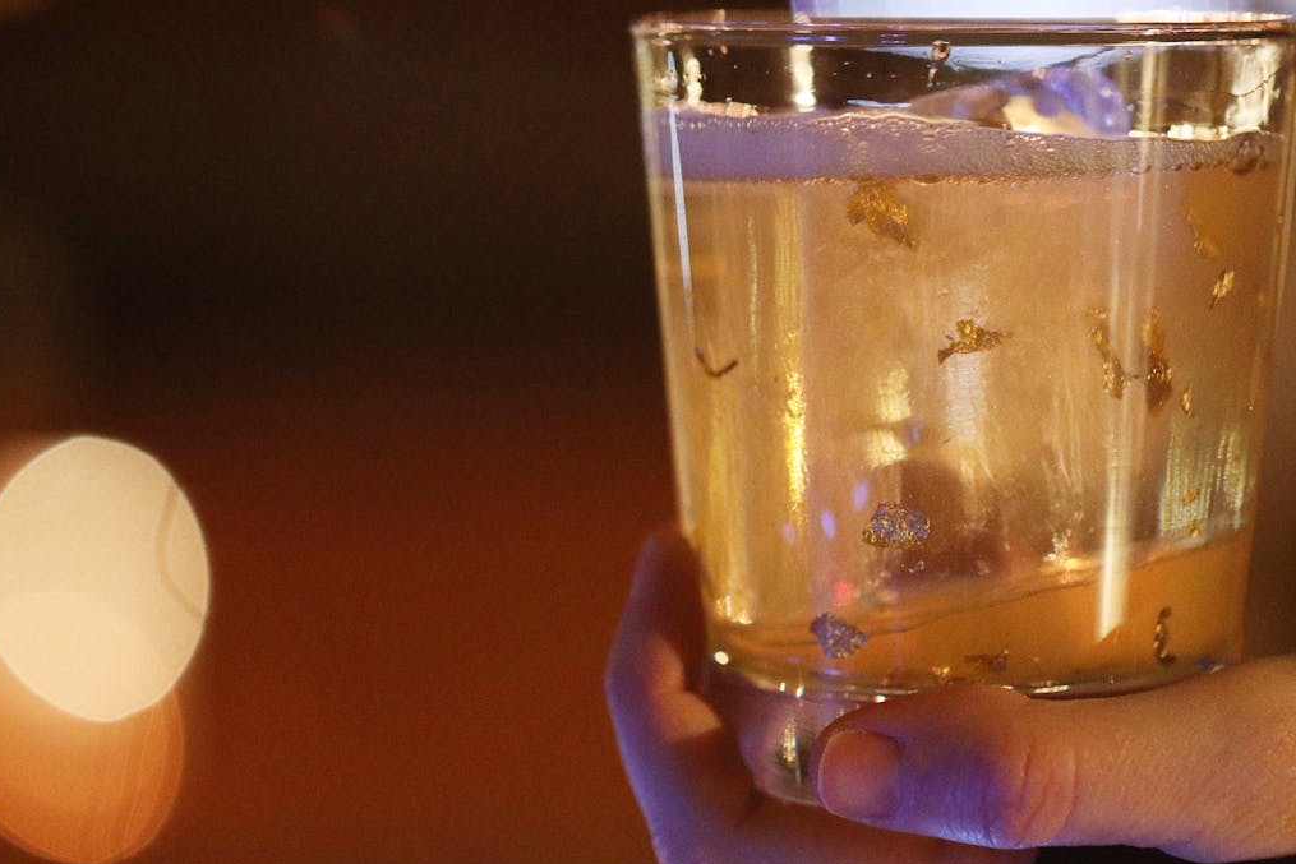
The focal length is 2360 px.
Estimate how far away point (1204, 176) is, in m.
0.279
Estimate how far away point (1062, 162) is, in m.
0.272
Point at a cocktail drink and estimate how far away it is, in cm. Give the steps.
Location: (963, 346)
Edge pixels: (805, 793), (1028, 24)
Apparent size = sqrt((1028 - 805)**2 + (793 - 24)**2) = 801 px
True size ~ 9.6 cm
Distance from the camera = focal length * true size / apparent size = 2360 * 9.6 / 801 = 28.3 cm
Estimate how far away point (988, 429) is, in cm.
27.9
